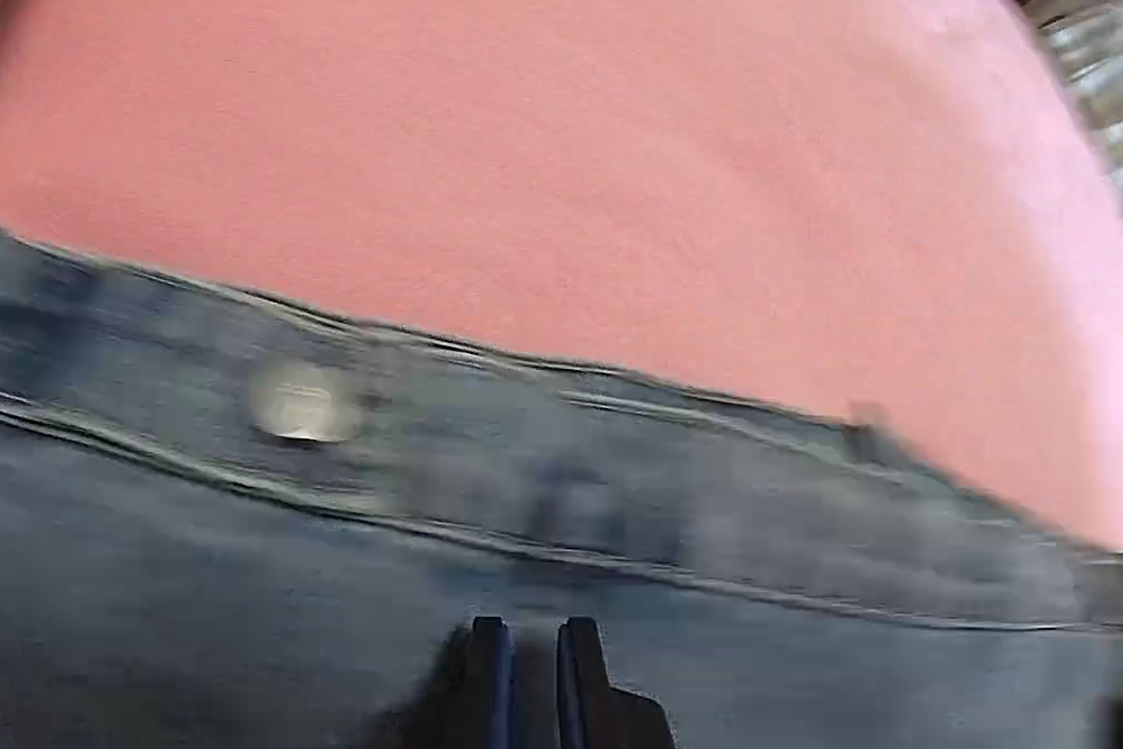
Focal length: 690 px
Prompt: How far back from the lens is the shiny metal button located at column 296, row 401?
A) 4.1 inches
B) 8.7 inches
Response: A

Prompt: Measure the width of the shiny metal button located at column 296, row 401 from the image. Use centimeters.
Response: 1.8 centimeters

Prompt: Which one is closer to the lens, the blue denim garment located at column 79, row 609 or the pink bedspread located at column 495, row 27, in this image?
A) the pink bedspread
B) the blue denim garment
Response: B

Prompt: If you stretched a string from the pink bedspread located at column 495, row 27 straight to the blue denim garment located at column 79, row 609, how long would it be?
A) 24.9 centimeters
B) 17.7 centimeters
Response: B

